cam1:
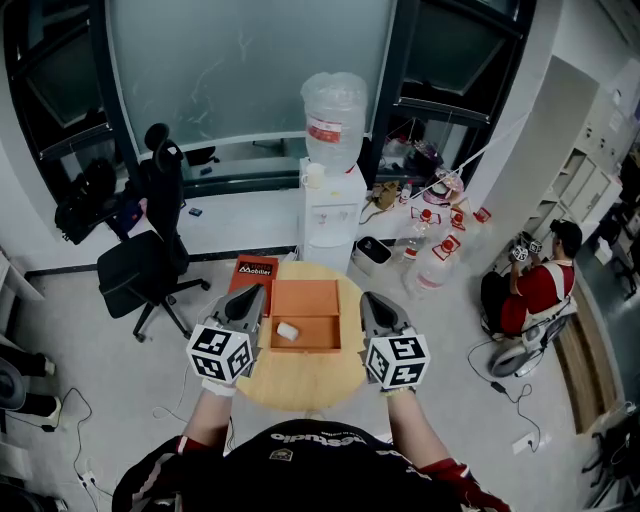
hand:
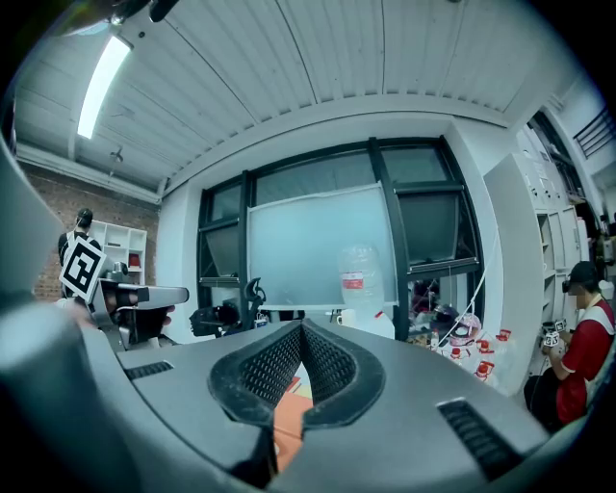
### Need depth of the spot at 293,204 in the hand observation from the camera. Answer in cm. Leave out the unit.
163

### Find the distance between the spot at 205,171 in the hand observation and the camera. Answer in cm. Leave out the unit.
171

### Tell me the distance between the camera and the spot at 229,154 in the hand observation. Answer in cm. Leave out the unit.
154

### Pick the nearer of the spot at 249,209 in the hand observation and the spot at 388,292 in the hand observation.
spot at 388,292 in the hand observation

